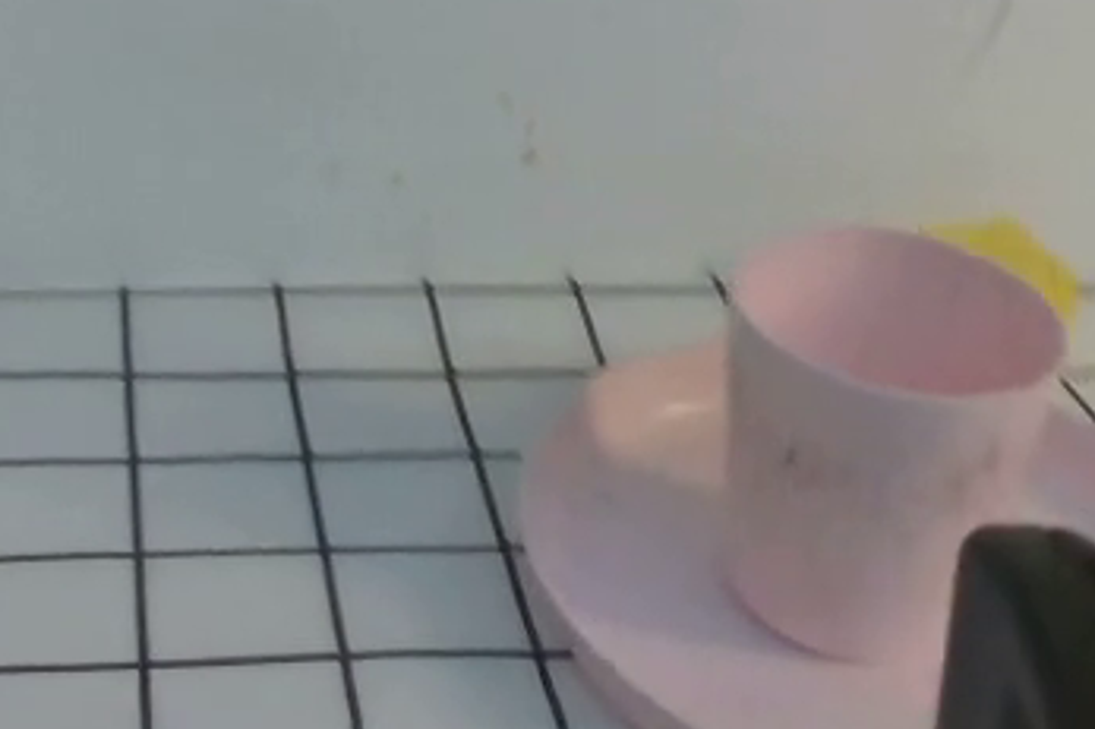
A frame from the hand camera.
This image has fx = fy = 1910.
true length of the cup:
10.8 centimetres
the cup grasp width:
7.0 centimetres
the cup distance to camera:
50.0 centimetres
